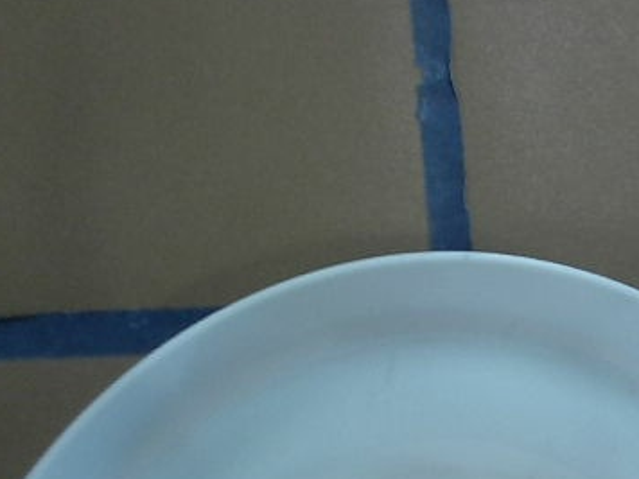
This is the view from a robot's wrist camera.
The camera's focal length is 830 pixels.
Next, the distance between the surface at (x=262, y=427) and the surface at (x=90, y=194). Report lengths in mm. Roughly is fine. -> 66 mm
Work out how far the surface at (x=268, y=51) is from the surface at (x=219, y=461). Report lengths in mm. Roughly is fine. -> 96 mm
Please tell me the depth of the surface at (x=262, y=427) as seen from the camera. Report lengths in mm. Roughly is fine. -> 168 mm
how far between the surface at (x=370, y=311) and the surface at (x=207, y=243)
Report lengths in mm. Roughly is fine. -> 42 mm
